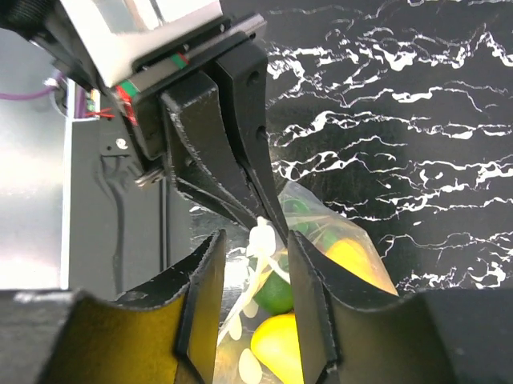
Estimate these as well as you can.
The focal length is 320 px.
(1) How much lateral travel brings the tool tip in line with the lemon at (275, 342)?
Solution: right by 15 mm
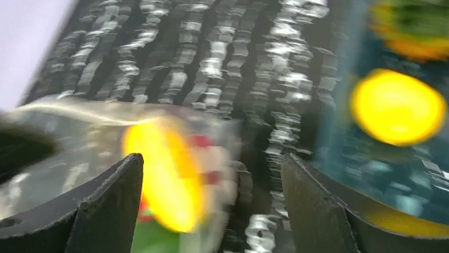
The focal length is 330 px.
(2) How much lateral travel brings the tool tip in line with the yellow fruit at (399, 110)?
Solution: right by 182 mm
